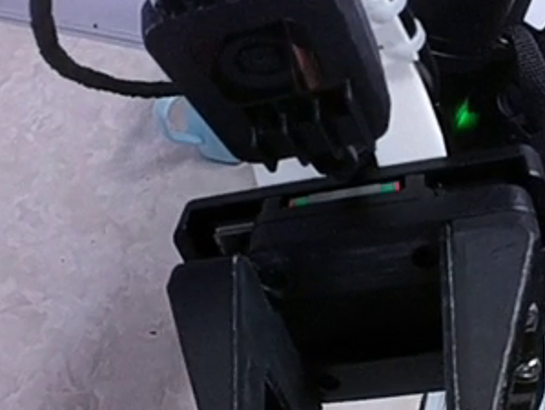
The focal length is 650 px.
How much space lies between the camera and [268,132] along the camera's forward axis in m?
0.13

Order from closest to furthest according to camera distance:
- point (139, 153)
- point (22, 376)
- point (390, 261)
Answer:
point (390, 261)
point (22, 376)
point (139, 153)

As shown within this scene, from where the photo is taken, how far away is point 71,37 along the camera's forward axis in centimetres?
69.6

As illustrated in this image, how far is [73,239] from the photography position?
1.692 feet

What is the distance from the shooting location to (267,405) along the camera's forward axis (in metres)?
0.14

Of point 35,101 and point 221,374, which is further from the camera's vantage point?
point 35,101

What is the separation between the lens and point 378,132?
0.420 ft

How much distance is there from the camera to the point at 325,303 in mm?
166

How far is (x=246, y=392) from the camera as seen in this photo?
5.19 inches

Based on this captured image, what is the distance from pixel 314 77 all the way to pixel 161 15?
30 millimetres

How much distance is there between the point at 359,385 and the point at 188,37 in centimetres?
11.9

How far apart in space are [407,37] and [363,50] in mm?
32

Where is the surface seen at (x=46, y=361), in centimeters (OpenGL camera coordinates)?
(-16.7, -11.3, -44.5)

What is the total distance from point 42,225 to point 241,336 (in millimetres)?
430

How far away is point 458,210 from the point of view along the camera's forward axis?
0.14 m

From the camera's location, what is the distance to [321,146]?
133mm

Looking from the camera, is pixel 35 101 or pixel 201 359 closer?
pixel 201 359

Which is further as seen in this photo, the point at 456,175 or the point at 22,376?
the point at 22,376

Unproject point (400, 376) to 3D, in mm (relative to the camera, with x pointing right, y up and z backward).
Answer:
(36, -50, -179)

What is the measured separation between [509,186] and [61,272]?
0.42m

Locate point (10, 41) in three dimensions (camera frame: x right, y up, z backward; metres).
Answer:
(-0.307, 0.188, -0.692)

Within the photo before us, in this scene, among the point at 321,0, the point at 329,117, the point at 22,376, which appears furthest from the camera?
the point at 22,376

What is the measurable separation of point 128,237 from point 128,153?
9.6cm
